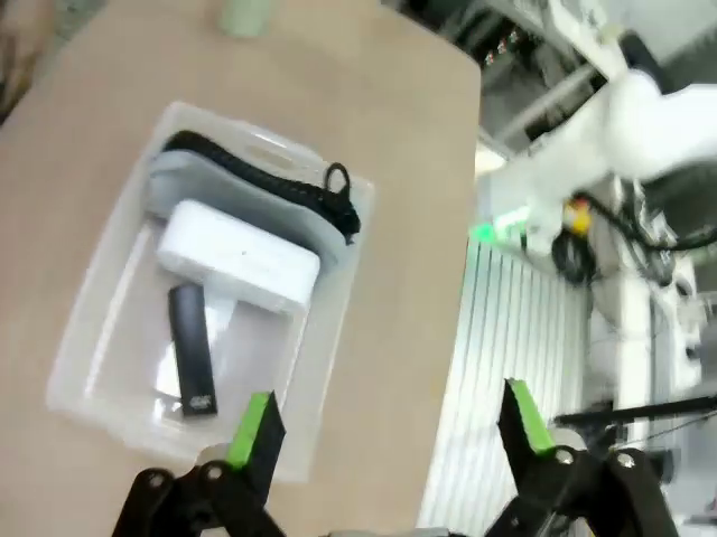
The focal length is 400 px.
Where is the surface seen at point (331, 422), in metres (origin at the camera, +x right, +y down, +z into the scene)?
(-0.036, 0.134, 0.390)

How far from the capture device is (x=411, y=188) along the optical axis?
1.685ft

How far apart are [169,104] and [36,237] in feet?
0.680

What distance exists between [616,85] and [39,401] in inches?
32.69

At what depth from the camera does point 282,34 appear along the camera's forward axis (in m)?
0.485

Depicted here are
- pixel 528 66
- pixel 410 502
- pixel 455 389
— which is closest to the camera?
pixel 410 502

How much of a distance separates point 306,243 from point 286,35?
0.353 meters

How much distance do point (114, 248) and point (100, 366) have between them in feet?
0.353

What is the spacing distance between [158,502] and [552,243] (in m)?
0.896

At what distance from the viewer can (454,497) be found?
1.943 feet

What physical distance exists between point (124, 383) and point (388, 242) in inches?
12.75

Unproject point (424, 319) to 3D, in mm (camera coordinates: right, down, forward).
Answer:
(68, 36, 472)

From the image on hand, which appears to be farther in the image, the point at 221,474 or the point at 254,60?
the point at 254,60

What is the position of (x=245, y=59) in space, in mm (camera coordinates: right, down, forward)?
(-155, -295, 447)

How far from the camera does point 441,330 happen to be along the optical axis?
480 millimetres

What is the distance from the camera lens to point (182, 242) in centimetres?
29.6

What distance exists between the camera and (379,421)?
0.415 metres

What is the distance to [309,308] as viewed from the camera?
401 mm

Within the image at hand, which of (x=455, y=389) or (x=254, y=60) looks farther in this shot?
(x=455, y=389)

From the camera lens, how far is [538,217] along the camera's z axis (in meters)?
0.706

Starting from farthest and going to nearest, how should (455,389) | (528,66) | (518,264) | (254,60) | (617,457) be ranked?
(528,66), (518,264), (455,389), (254,60), (617,457)

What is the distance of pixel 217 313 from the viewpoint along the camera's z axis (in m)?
0.363
